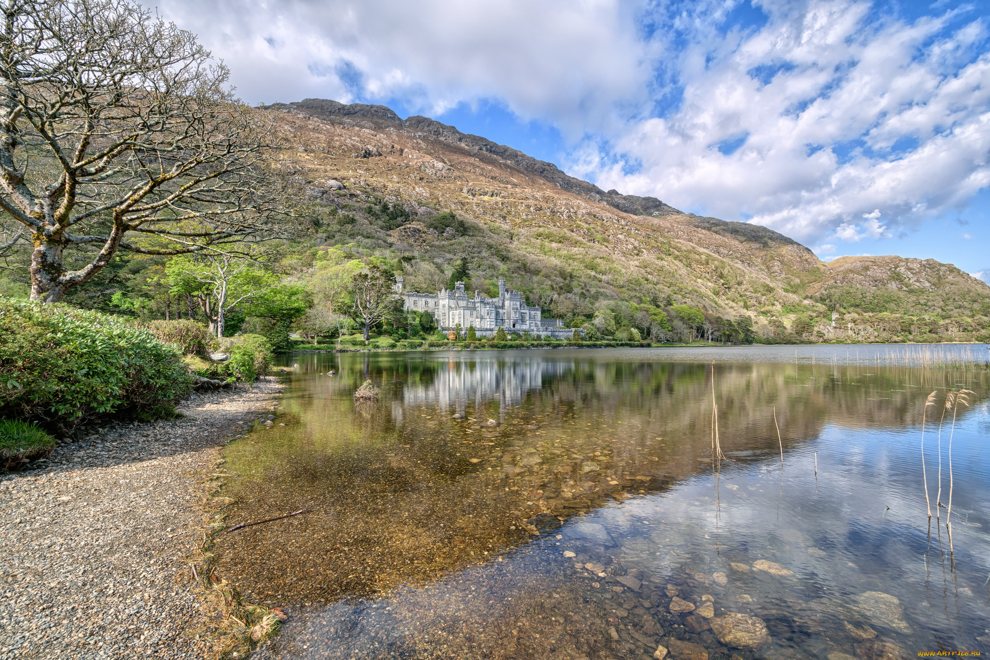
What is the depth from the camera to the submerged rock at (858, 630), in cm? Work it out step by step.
Edges: (845, 629), (876, 635)
Real size across the line of sight ≈ 28.7 cm
Apparent size = sqrt((876 - 845)^2 + (635 - 629)^2) = 32 px
Focal length ≈ 410 px
Distance = focal length * real size / apparent size = 410 * 28.7 / 32 = 367.7 cm
